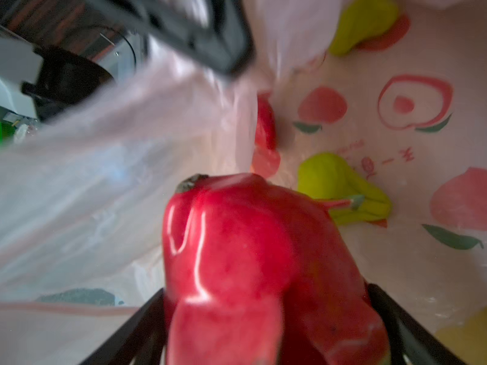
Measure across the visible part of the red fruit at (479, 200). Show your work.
Real size ≈ 5.1 cm
Endpoints: (475, 229), (485, 169)
Apparent size = √((485 - 475)² + (229 - 169)²) = 61 px
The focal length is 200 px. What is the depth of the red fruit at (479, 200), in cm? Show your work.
Depth = focal length × real size / apparent size = 200 × 5.1 / 61 = 16.7 cm
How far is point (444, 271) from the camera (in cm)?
17.4
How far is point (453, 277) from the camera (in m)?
0.17
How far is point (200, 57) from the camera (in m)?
0.06
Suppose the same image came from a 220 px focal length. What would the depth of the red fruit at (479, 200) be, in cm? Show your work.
Depth = focal length × real size / apparent size = 220 × 5.1 / 61 = 18.4 cm
